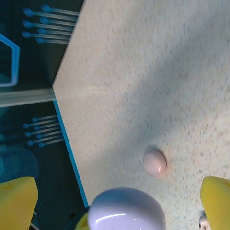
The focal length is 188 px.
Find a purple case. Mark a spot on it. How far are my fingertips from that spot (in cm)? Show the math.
Where the fingertips would meet: at (118, 186), depth ≈ 9.3 cm
Purple case: at (127, 210), depth ≈ 10.4 cm
Forward = object depth - fingertip depth = 10.4 - 9.3 = 1.1 cm
Right of the fingertips ≈ 0.5 cm
Down from the fingertips ≈ 1.7 cm
Total distance = sqrt(forward^2 + right^2 + down^2) = sqrt(1.1^2 + 0.5^2 + 1.7^2) = 2.1 cm
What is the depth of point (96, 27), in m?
0.438
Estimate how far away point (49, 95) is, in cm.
83.4
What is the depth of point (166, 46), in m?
0.286
